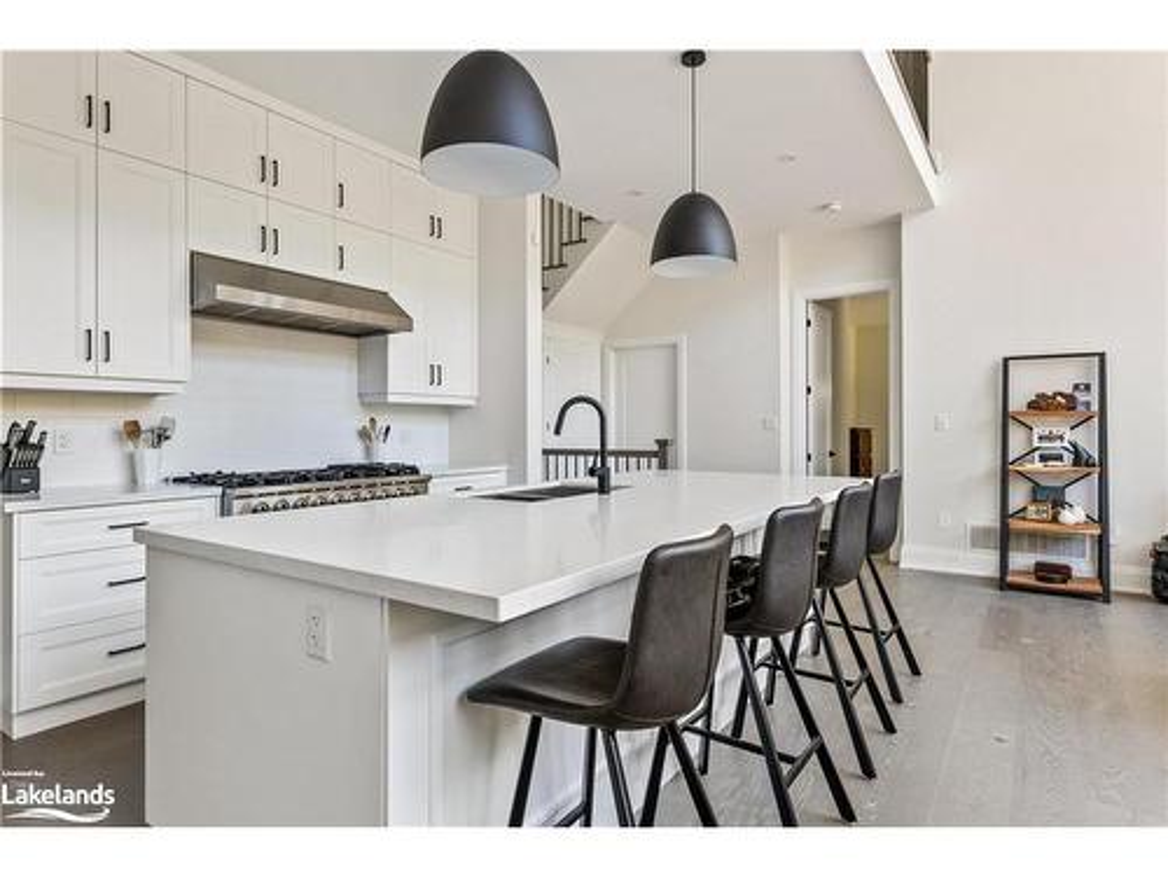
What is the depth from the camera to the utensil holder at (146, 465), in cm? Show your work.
Edges: (146, 447), (146, 489)
Actual size across the view ≈ 20.0 cm
Size in the image = 489 - 447 = 42 px
Focal length ≈ 680 px
Depth = focal length * actual size / size in the image = 680 * 20.0 / 42 = 323.8 cm
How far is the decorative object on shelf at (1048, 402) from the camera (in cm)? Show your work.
Edges: (1027, 402), (1076, 402)
Actual size across the view ≈ 33.3 cm
Size in the image = 1076 - 1027 = 49 px
Depth = focal length * actual size / size in the image = 680 * 33.3 / 49 = 462.1 cm
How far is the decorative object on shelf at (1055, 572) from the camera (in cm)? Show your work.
Edges: (1033, 571), (1072, 574)
Actual size across the view ≈ 26.8 cm
Size in the image = sqrt((1072 - 1033)^2 + (574 - 571)^2) = 39 px
Depth = focal length * actual size / size in the image = 680 * 26.8 / 39 = 467.3 cm
